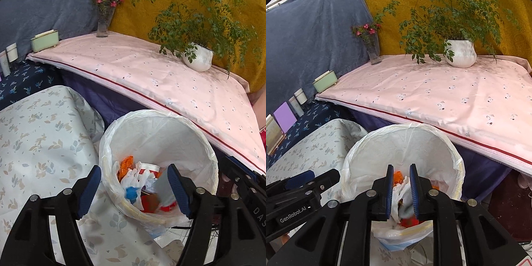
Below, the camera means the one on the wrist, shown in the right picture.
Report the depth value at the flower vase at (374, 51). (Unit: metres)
Roughly 0.915 m
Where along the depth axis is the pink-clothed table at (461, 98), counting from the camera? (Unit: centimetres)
Roughly 30.1 cm
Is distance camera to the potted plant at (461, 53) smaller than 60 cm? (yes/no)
Yes
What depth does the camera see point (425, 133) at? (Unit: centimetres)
Roughly 29.2 cm
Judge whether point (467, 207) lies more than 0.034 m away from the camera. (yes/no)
Yes
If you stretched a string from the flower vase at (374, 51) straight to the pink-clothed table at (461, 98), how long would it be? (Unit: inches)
Roughly 37.2 in
